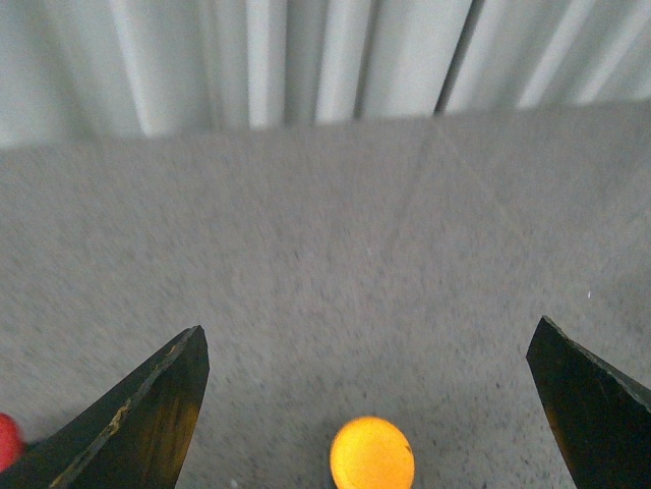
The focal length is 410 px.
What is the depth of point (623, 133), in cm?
57.3
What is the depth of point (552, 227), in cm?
41.1
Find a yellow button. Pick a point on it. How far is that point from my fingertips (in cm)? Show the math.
Where the fingertips would meet: pixel (360, 336), depth ≈ 10.2 cm
Yellow button: pixel (371, 457), depth ≈ 17.4 cm
Forward = object depth - fingertip depth = 17.4 - 10.2 = 7.2 cm
Right of the fingertips ≈ 1.1 cm
Down from the fingertips ≈ 6.8 cm
Straight-line distance = sqrt(forward^2 + right^2 + down^2) = sqrt(7.2^2 + 1.1^2 + 6.8^2) = 10.0 cm
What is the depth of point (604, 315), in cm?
34.4
